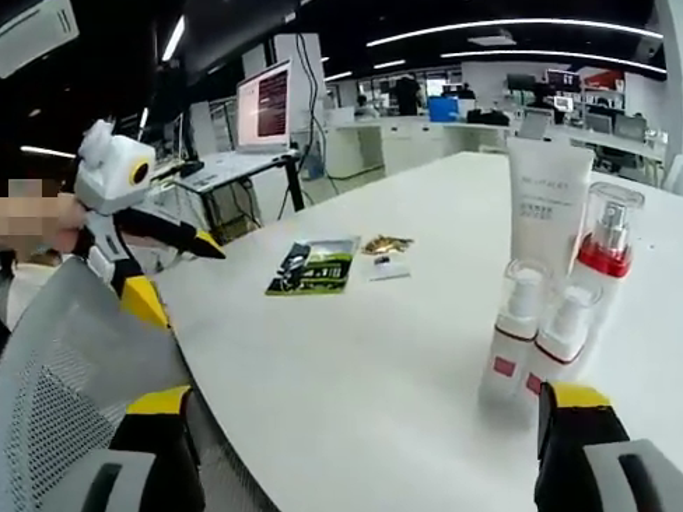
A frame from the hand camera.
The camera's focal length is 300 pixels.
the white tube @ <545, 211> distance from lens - 16.0 cm
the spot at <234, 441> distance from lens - 20.2 cm
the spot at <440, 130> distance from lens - 241.8 cm
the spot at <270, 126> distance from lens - 72.1 cm
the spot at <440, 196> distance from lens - 64.1 cm
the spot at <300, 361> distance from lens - 28.0 cm
